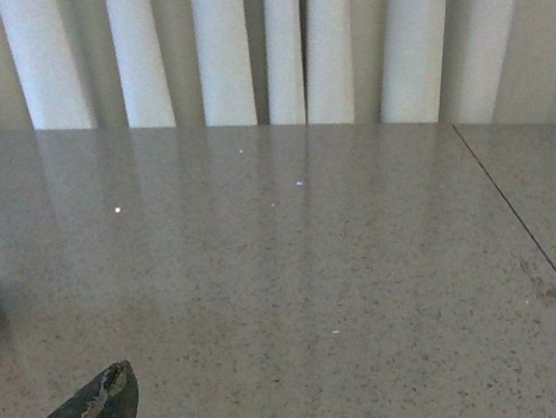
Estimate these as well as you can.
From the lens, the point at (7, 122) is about 77.6 cm away.
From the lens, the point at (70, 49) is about 71.5 cm away.
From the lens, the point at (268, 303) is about 38.3 cm away.
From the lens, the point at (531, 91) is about 73.1 cm away.
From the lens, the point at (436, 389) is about 30.3 cm away.
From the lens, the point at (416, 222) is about 48.3 cm away.
